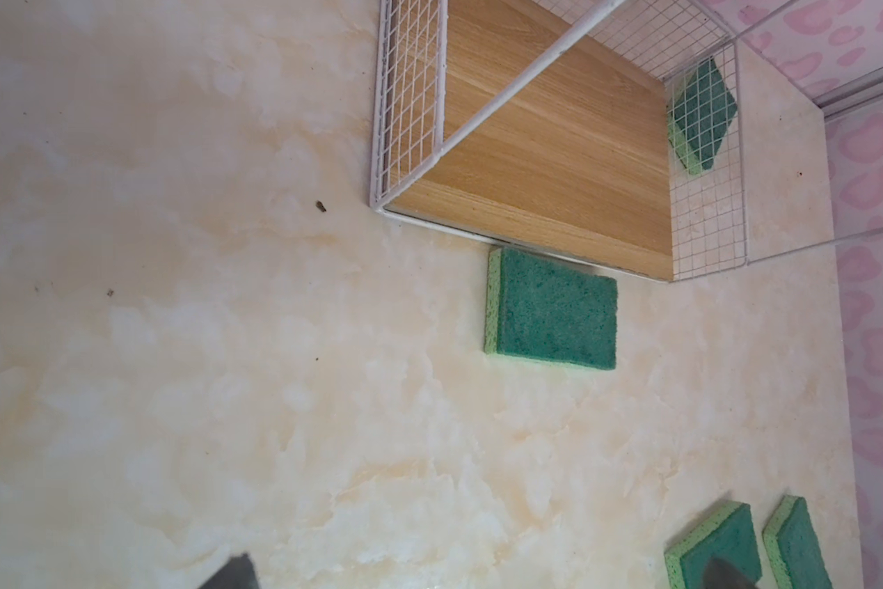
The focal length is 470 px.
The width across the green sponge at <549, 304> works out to 2.7 inches.
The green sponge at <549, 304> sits 13.2 inches from the camera.
